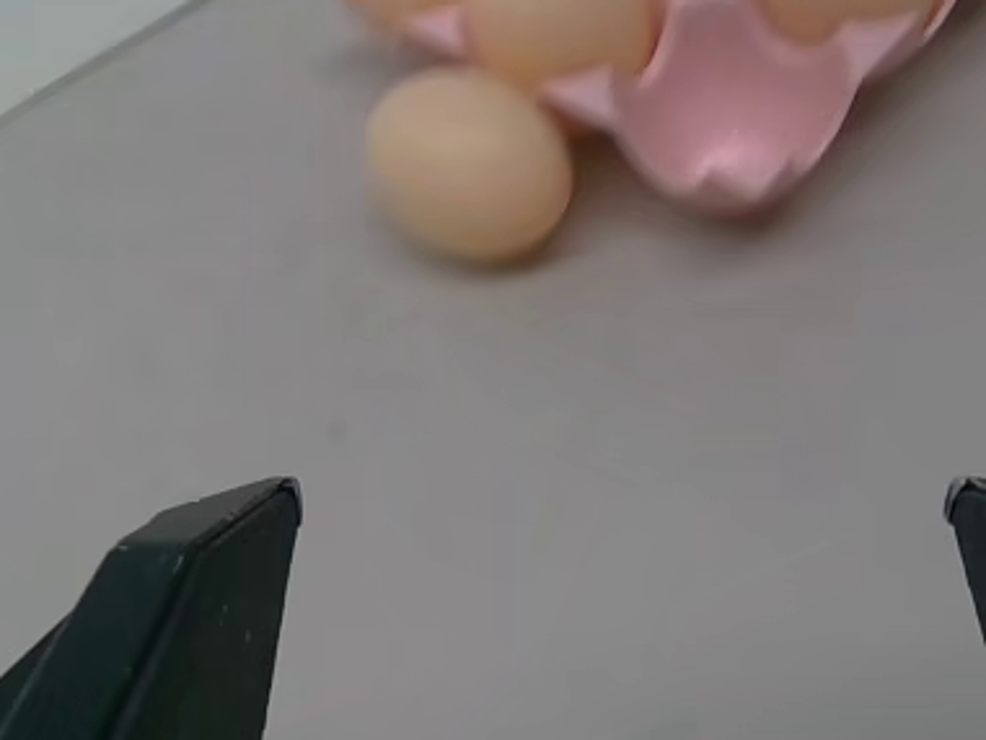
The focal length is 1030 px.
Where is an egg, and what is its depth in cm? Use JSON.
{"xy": [469, 161], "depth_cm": 21.1}
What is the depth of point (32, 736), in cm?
6.1
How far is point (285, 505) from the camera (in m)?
0.095
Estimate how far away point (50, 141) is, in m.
0.285
